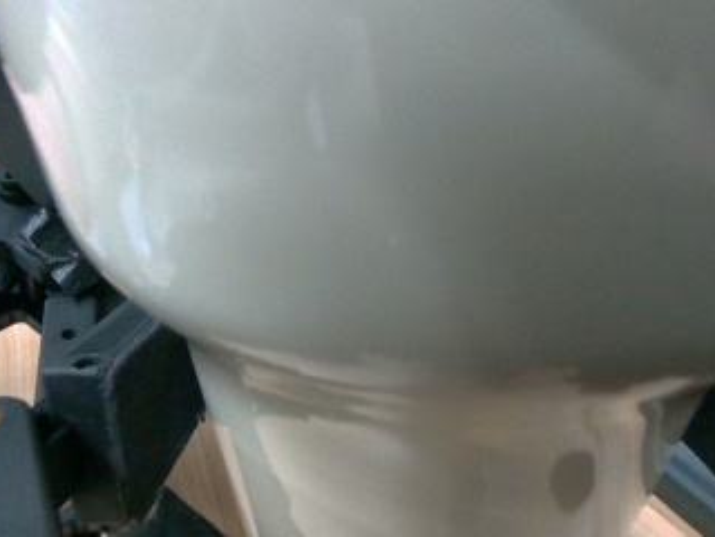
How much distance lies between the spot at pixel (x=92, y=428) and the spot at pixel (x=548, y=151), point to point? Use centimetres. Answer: 6.2 centimetres
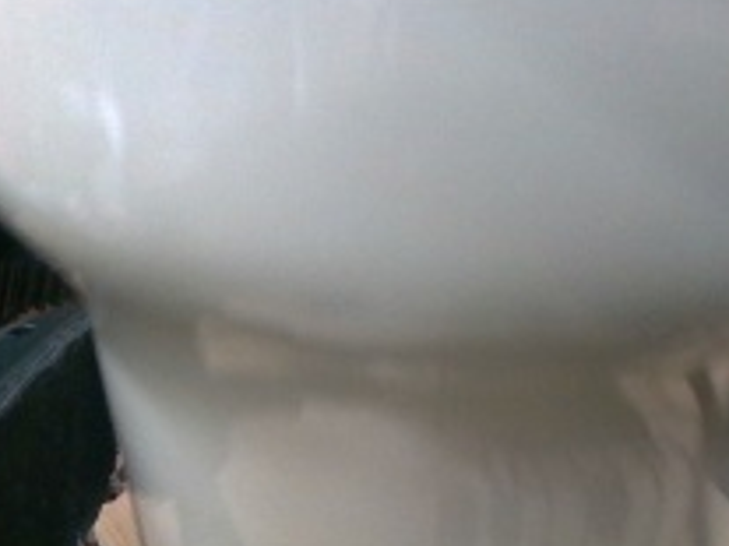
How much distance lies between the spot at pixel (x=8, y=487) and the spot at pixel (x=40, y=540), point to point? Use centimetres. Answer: 0.8 centimetres
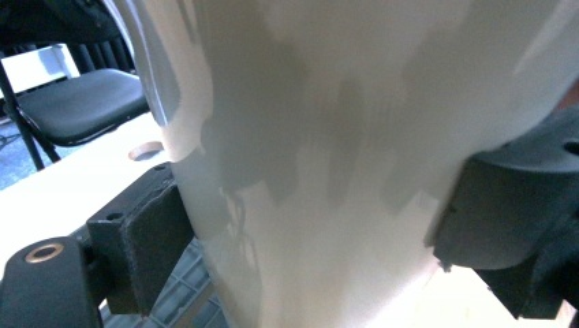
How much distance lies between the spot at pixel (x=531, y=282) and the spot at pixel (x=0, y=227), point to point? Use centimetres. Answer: 42.6 centimetres
